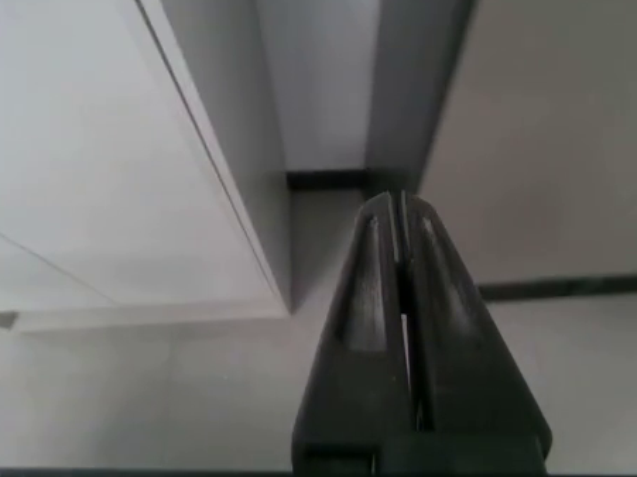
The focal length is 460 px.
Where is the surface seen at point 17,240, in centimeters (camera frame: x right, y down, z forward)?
(-39.5, 0.2, 65.1)

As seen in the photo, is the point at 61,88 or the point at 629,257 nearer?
the point at 61,88

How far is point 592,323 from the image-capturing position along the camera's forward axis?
98.9 centimetres

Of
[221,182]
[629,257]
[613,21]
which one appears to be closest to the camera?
[613,21]

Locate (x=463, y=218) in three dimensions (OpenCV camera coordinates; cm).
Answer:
(21.2, -3.1, 66.3)

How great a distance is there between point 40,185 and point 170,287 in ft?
1.292

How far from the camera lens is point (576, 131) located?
48.5 centimetres

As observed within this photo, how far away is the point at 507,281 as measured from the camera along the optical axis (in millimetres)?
985

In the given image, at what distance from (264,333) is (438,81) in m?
0.709

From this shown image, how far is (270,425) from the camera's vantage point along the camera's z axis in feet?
3.075

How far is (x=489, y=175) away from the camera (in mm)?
557

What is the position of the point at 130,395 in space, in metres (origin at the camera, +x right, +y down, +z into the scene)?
(-0.372, 0.313, 0.966)

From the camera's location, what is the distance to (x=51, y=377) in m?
0.977

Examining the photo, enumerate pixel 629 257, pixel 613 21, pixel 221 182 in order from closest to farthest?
pixel 613 21 < pixel 221 182 < pixel 629 257

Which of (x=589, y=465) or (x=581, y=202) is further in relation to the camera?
(x=589, y=465)

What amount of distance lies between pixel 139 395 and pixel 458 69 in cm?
87.9

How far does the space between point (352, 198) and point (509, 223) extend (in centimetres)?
44.2

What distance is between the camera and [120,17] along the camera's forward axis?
1.066 ft

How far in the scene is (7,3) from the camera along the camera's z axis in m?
0.313

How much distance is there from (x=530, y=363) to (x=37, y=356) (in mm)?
1016

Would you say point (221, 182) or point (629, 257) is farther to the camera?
point (629, 257)

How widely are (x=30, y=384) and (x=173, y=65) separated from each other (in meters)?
0.870

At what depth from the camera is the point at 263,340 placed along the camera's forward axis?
3.250 ft
